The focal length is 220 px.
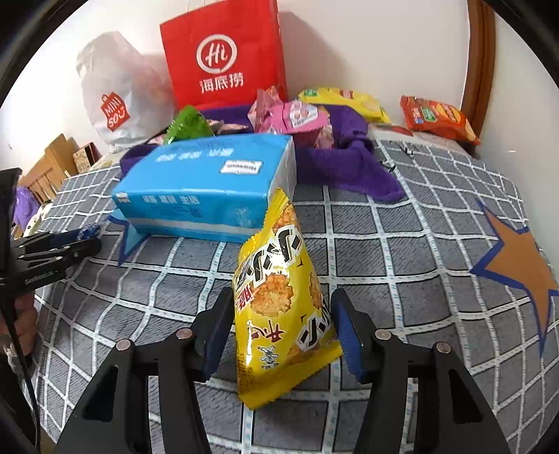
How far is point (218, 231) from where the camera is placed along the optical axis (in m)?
0.16

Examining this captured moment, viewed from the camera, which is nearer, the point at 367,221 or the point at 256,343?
the point at 256,343

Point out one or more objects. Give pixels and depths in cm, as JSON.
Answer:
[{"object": "rumpled purple fleece cloth", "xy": [349, 163], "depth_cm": 18.3}, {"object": "yellow snack bag", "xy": [279, 304], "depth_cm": 8.4}, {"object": "blue plastic-wrapped tissue pack", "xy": [209, 188], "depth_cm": 12.6}]

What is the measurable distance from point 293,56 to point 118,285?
51.7cm

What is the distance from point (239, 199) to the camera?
0.410ft

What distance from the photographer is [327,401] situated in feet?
0.28

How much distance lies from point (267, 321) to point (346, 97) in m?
0.41

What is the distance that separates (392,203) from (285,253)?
142 mm

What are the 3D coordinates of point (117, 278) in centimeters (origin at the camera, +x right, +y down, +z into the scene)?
(-14.9, 3.6, 14.7)

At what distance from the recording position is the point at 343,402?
83 millimetres

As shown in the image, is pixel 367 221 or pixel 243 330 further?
pixel 367 221

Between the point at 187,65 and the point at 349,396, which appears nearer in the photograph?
the point at 349,396

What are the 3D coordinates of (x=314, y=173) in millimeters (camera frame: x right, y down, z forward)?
(30, -62, 198)

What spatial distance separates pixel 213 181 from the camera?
12.9 cm

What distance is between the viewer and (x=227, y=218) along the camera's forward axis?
14.1 cm

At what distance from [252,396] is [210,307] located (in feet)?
0.23

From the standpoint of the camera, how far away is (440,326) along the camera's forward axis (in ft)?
0.33

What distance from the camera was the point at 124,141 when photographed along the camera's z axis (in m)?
0.38
